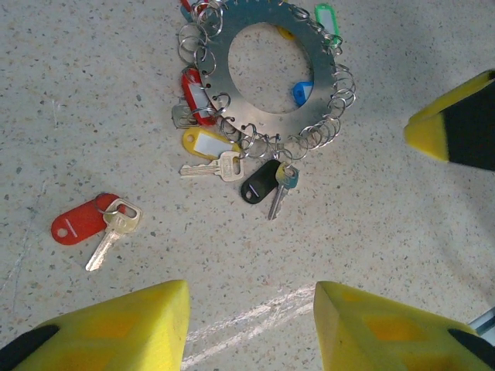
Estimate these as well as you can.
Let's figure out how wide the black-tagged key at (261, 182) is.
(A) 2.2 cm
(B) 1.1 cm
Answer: A
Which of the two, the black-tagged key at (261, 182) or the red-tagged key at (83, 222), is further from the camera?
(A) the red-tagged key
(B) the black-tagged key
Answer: B
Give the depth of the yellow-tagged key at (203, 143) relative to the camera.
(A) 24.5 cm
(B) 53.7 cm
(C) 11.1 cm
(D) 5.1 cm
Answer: A
